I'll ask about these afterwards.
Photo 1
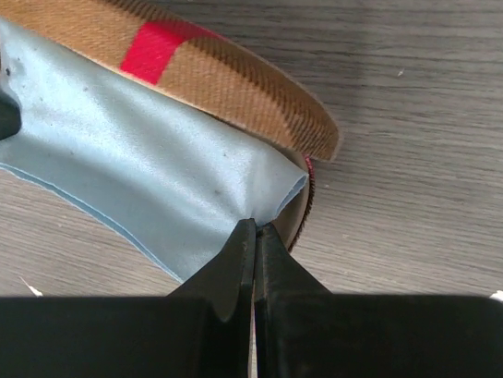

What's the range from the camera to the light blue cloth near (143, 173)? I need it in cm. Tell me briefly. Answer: Roughly 16.0cm from the viewpoint.
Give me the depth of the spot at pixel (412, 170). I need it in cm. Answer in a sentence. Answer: The spot at pixel (412, 170) sits about 14.1cm away.
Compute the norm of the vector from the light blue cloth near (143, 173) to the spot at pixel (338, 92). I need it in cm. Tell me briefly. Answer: Around 8.1cm, point to point.
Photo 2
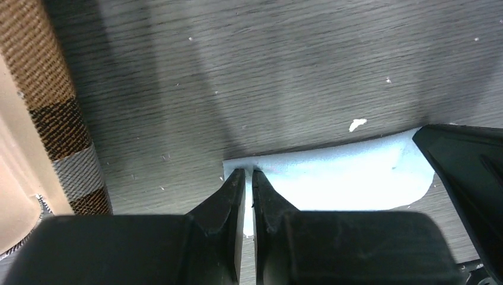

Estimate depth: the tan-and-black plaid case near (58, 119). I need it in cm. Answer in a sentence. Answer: It's about 7.1cm away.
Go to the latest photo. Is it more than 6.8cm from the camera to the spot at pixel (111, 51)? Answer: yep
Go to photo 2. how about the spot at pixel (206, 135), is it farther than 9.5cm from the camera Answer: yep
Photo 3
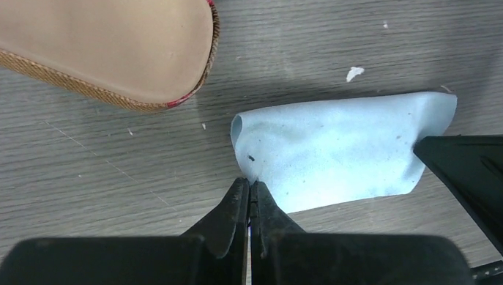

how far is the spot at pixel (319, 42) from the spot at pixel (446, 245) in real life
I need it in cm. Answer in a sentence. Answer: I'd say 13.5cm.
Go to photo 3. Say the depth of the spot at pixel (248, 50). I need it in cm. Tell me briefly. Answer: Somewhere near 14.8cm.
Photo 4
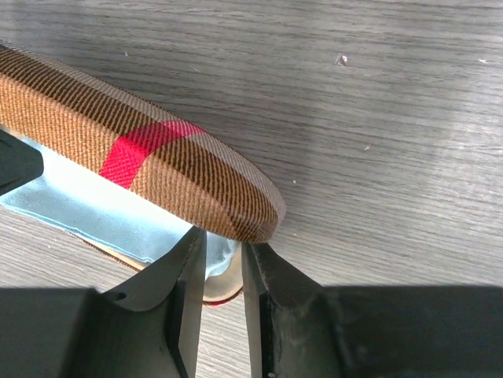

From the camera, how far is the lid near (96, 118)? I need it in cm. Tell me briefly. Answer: Approximately 9.4cm.
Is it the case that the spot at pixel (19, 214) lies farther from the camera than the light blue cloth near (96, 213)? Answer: yep
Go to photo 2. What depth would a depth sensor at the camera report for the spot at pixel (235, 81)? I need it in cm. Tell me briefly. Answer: Estimated at 12.0cm.
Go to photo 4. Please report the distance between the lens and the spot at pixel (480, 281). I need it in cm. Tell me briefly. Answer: Roughly 14.4cm from the viewpoint.
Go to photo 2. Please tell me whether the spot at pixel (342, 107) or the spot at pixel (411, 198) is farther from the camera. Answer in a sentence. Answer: The spot at pixel (411, 198), it's more distant.
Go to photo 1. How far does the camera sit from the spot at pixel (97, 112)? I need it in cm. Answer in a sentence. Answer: The depth is 15.6cm.
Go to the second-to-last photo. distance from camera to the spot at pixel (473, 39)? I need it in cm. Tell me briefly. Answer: 17.7cm from the camera.
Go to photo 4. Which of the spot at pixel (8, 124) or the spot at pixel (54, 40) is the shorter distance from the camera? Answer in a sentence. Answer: The spot at pixel (8, 124) is closest.
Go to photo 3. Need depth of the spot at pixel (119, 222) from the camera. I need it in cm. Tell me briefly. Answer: About 16.8cm from the camera.
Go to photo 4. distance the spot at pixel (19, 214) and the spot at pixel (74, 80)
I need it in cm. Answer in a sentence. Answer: It comes to 15.6cm.
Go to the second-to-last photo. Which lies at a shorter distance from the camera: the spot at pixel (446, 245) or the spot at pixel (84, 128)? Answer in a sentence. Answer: Pretty sure it's the spot at pixel (446, 245).
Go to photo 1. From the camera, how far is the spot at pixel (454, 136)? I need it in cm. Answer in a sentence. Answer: The spot at pixel (454, 136) sits about 13.1cm away.
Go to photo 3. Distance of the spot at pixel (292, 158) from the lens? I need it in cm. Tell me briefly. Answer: About 15.5cm.
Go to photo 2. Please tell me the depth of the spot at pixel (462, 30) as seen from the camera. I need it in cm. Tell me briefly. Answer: Close to 12.1cm.
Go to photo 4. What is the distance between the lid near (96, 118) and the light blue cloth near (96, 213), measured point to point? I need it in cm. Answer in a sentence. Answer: It's about 8.7cm.
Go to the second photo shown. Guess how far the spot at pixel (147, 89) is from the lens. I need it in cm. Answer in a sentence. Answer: Its depth is about 11.6cm.
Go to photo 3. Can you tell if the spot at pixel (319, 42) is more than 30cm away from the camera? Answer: nope
